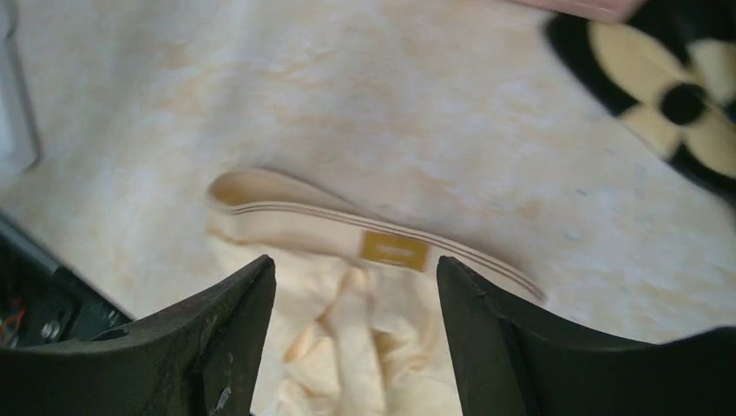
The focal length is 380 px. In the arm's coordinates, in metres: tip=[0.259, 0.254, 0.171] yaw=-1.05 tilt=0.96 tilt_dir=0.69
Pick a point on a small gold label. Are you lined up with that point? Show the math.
Small gold label: at (397, 250)
Going straight down, the gripper lands at: (406, 249)
Offset right in the picture ≈ -0.008 m
Offset up in the picture ≈ -0.001 m
Picture right, in the arm's axes = (cos(yaw), sin(yaw)) = (cos(-1.05), sin(-1.05)) = (0.498, -0.867)
Picture up, in the arm's axes = (-sin(yaw), cos(yaw)) = (0.867, 0.498)
Move = offset right × picture right + offset up × picture up = -0.008 × (0.498, -0.867) + (-0.001) × (0.867, 0.498) = (-0.005, 0.006) m
New position = tip + move = (0.259, 0.254) + (-0.005, 0.006) = (0.254, 0.260) m
Length of the move = √((-0.005)² + 0.006²) = 0.008 m
Lined up (within 0.02 m)? 0.008 < 0.02, so yes
